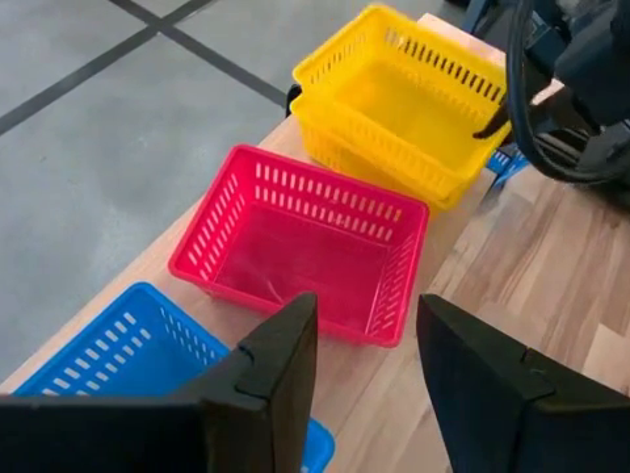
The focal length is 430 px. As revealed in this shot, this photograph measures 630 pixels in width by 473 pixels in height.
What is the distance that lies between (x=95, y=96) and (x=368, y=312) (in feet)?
6.345

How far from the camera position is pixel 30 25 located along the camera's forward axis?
2044 millimetres

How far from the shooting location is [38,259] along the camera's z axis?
1469 mm

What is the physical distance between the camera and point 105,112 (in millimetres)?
1823

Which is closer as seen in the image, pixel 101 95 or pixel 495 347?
pixel 495 347

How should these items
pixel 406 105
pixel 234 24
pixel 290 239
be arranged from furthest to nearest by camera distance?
pixel 234 24
pixel 406 105
pixel 290 239

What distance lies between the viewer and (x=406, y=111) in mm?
423

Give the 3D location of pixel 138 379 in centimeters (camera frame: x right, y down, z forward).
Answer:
(-11.4, 9.3, 28.0)

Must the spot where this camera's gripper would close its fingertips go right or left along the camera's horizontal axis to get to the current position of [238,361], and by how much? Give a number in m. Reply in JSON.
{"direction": "left", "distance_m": 0.028}

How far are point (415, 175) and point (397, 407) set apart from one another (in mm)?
249

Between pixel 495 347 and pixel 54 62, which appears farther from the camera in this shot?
pixel 54 62

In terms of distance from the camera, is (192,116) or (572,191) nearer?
(572,191)

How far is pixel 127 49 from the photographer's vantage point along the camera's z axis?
2036 mm

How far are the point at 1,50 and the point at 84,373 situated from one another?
2.285 m

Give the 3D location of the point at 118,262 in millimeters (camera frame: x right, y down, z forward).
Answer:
(-670, 88, 1485)

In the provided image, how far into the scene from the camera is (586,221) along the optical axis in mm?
574

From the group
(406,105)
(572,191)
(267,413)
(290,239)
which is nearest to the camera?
(267,413)

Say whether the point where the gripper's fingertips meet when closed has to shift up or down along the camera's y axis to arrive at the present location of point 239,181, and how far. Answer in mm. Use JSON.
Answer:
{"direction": "up", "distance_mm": 63}

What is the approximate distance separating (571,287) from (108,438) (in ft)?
1.963

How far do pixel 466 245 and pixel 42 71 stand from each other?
2.077m

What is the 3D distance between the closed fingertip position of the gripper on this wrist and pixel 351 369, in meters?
0.210

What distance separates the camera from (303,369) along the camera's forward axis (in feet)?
0.264

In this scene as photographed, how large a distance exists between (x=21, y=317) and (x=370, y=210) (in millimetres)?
1442

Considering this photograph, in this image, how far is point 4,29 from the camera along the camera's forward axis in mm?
2012

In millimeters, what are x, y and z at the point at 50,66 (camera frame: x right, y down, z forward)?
(-1167, -751, 1929)

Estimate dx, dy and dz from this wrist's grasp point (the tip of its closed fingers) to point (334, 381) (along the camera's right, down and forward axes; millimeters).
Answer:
(-2, 83, 191)

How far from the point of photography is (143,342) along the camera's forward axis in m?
0.288
